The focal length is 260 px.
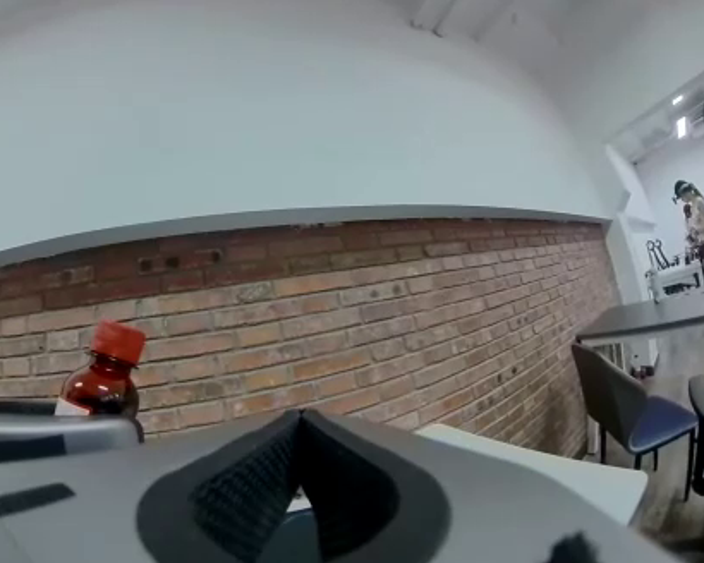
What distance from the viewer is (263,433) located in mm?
84

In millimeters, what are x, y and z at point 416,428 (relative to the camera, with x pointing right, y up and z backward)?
(215, -458, -763)

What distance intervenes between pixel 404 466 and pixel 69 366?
2.714ft

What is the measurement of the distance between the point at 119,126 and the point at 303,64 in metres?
0.681

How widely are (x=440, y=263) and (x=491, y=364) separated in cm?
44.4

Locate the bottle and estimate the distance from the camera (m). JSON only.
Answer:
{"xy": [100, 375], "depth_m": 0.089}

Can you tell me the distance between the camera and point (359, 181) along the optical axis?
28.87 inches

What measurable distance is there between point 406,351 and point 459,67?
1.675 meters

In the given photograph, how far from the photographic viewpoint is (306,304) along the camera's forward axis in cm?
71.9

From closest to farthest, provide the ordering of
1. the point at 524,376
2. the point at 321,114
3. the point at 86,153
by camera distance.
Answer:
the point at 86,153 → the point at 321,114 → the point at 524,376

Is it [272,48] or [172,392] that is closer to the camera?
[172,392]

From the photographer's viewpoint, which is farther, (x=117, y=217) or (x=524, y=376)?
(x=524, y=376)

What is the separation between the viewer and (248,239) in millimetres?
694

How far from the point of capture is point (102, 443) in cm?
6.5

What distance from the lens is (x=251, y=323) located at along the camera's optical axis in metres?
0.644

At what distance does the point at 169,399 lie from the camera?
510mm

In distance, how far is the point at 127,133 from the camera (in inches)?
19.06

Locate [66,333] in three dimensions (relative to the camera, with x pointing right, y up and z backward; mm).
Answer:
(-738, -141, -423)
